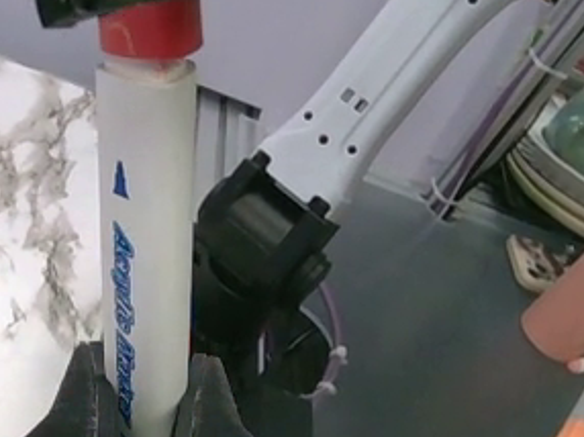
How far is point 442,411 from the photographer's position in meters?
0.655

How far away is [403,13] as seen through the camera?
1.606 ft

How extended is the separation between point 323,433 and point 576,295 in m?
0.300

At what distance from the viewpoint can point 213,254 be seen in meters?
0.515

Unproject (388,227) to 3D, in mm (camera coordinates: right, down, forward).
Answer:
(94, 10, 812)

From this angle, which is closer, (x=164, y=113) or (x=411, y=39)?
(x=164, y=113)

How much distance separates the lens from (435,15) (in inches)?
19.05

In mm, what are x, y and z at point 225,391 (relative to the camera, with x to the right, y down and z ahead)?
(-10, 26, 118)

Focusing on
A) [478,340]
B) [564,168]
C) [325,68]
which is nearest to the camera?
[478,340]

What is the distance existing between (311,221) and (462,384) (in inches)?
10.90

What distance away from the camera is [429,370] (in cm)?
68.4

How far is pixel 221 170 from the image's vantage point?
0.753m

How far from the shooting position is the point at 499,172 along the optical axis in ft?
3.240

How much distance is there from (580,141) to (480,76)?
0.553 ft

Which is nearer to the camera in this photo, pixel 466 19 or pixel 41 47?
pixel 466 19

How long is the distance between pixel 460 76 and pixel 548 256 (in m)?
0.223

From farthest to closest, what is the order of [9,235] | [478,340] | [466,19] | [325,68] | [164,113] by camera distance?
1. [325,68]
2. [478,340]
3. [9,235]
4. [466,19]
5. [164,113]

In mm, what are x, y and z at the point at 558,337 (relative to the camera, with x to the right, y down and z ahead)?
(244, 112, 767)

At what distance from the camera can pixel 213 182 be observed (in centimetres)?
73.6

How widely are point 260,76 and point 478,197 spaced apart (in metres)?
0.292

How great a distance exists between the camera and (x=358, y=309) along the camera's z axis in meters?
0.699

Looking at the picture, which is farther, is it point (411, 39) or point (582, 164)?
point (582, 164)

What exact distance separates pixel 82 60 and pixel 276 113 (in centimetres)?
20.7
